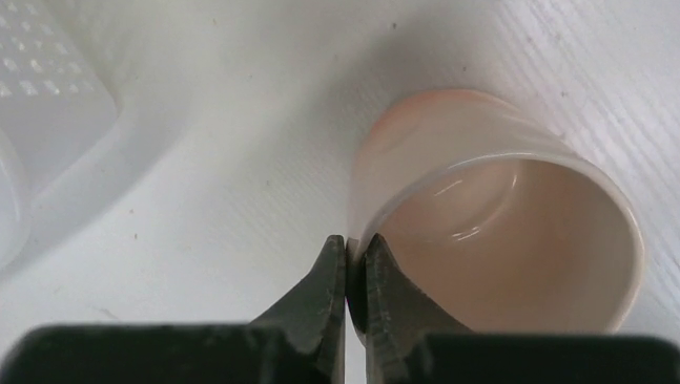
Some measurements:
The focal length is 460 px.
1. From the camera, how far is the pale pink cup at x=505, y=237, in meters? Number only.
0.193
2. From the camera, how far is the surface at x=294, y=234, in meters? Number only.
0.253
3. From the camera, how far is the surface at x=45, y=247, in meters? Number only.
0.306
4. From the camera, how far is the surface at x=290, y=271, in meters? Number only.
0.263
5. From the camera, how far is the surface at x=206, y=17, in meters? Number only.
0.221
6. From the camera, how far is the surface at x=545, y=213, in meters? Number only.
0.178
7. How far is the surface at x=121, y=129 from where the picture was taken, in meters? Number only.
0.257
